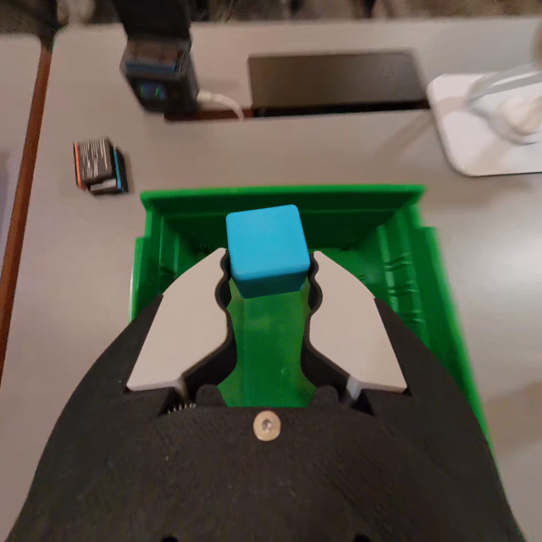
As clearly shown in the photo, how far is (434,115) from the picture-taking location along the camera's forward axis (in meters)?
0.322

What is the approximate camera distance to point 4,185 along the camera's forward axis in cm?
27.4

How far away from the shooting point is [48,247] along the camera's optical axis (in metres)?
0.253

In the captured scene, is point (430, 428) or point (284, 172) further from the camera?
point (284, 172)

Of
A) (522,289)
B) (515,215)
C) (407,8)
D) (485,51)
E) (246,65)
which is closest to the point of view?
(522,289)

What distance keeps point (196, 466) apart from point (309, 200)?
170 millimetres

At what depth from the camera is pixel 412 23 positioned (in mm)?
365

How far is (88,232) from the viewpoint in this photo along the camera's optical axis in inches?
10.22

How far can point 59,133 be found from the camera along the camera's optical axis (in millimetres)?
289

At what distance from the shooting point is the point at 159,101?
11.13 inches

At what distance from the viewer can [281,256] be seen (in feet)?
0.378

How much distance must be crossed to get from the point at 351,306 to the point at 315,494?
58 mm

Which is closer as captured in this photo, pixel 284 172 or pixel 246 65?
pixel 284 172

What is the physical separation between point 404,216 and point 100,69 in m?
0.439

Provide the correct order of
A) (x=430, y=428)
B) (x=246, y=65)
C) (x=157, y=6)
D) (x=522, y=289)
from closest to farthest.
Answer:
(x=430, y=428) → (x=157, y=6) → (x=522, y=289) → (x=246, y=65)

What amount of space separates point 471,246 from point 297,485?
34.3cm

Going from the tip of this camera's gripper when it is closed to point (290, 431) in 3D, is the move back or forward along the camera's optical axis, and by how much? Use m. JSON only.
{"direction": "back", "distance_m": 0.095}

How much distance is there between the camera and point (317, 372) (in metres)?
0.072

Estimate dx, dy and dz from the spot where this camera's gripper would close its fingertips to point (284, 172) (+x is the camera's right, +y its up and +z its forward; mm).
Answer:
(18, 116, 147)

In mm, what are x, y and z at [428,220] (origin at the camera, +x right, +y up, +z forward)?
(197, 62, 283)

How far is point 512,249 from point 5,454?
574mm

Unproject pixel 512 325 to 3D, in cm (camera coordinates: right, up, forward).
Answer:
(27.2, -6.2, 25.6)

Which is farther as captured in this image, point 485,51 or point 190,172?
point 485,51

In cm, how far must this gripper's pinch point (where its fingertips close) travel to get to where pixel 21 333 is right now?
27.7

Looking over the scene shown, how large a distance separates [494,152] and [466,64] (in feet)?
0.531

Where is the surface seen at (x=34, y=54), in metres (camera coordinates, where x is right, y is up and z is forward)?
(-0.336, 0.309, 0.324)

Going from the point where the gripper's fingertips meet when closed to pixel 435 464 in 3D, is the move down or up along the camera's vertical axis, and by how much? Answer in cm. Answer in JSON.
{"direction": "down", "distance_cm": 5.0}
